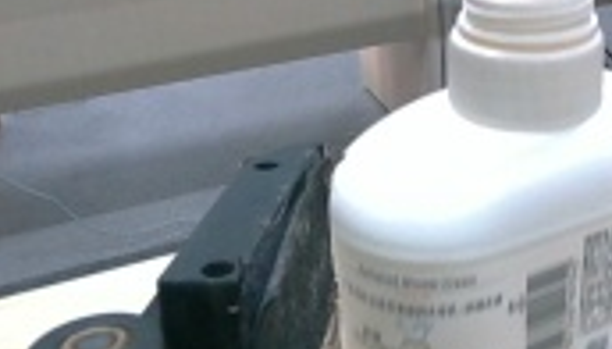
Prompt: Estimate the real-world distance between the bottle located at x=521, y=247 and the point at x=531, y=144. Answer in a sentence.
Response: The actual distance between the bottle located at x=521, y=247 and the point at x=531, y=144 is close to 2.2 cm.

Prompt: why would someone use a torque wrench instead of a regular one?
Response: it lets you tighten a bolt to a set torque so it doesn't end up too loose or too tight.

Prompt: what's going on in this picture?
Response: it's a close-up of a white plastic container with a printed label, next to a dark block-like part with holes in it, with a blurry grey and beige background.

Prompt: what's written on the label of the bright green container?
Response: the container with the label is actually white, not bright green.

Prompt: What is the depth value of the bottle located at x=521, y=247? Tell me briefly.
Response: The depth of the bottle located at x=521, y=247 is 16.0 cm.

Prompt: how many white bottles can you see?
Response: just one

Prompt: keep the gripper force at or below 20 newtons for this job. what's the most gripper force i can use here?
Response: 20 newtons

